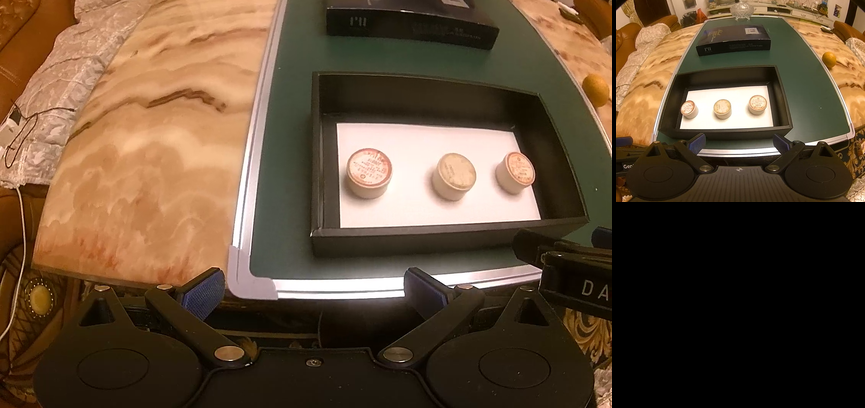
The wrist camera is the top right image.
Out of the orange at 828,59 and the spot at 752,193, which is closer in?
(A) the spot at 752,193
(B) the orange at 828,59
(A)
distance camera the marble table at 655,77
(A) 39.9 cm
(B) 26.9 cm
(A)
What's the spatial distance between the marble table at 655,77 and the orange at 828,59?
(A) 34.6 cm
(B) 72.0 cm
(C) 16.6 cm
(B)
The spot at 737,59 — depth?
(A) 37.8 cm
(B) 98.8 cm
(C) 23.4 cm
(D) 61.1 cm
(A)
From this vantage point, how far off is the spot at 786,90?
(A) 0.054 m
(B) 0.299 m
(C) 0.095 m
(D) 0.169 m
(B)
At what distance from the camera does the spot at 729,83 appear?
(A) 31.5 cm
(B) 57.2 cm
(A)
